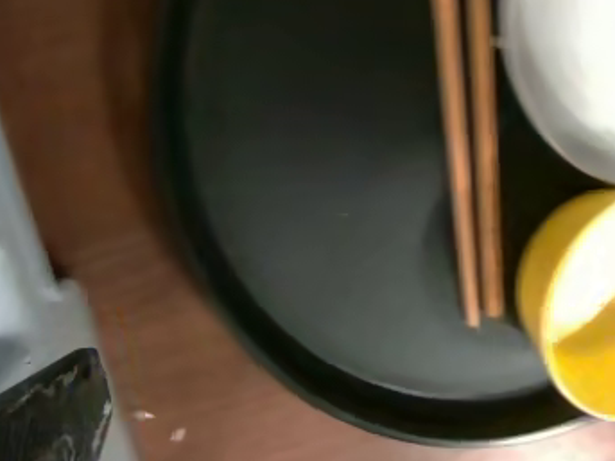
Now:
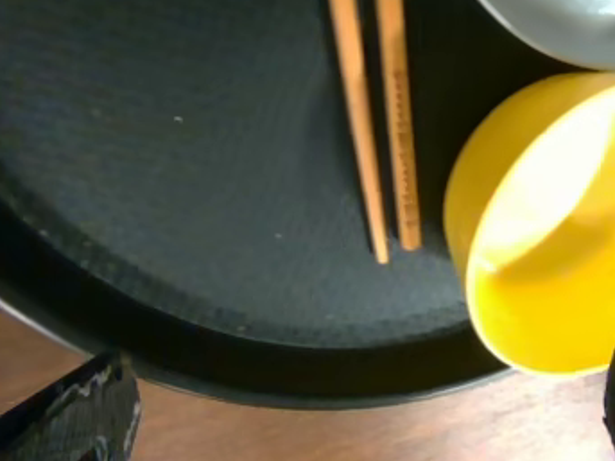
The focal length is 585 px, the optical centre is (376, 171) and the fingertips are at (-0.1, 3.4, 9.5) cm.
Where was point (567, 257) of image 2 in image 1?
[612, 335]
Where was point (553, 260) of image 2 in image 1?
[601, 337]
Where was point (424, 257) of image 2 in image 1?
[504, 325]
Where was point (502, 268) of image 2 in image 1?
[564, 340]
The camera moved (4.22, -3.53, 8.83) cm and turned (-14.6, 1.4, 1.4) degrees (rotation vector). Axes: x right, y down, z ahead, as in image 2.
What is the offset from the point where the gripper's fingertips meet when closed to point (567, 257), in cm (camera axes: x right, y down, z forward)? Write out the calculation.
In image 1: (612, 335)
Lens distortion: small
With the camera's turn undone = (612, 335) rotated by (14.6, -1.4, -1.4) degrees = (589, 176)
Parallax in y = 176 - 257 = -81 px
Pixels from centre = 176 - 171 = 5 px
Depth = (focal length · move down - pixels from centre · move ahead) / parallax = (585 · (-3.53) - 5 · 8.83) / (-81) = (-2065.05 - 44.15) / (-81) = -2109.2 / (-81) = 26.0 cm
Right of the camera = (x - centre x) · depth / focal length = (567 - 376) · 26.0 / 585 = 8.5 cm
Down from the camera = (y - centre y) · depth / focal length = (257 - 171) · 26.0 / 585 = 3.8 cm
Offset = (right, down, depth) - fingertips = (8.5, 3.8, 26.0) - (-0.1, 3.4, 9.5) = (8.6, 0.4, 16.5) cm
If I closed now, would that point be between the fingertips? no
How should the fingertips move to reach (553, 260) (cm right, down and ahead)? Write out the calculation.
In image 1: (601, 337)
Lens distortion: small
With the camera's turn undone = (601, 337) rotated by (14.6, -1.4, -1.4) degrees = (579, 178)
Parallax in y = 178 - 260 = -82 px
Pixels from centre = 178 - 171 = 7 px
Depth = (focal length · move down - pixels from centre · move ahead) / parallax = (585 · (-3.53) - 7 · 8.83) / (-82) = (-2065.05 - 61.81) / (-82) = -2126.86 / (-82) = 25.9 cm
Right of the camera = (x - centre x) · depth / focal length = (553 - 376) · 25.9 / 585 = 7.8 cm
Down from the camera = (y - centre y) · depth / focal length = (260 - 171) · 25.9 / 585 = 3.9 cm
Offset = (right, down, depth) - fingertips = (7.8, 3.9, 25.9) - (-0.1, 3.4, 9.5) = (7.9, 0.5, 16.4) cm
If I closed now, would that point be between the fingertips? no
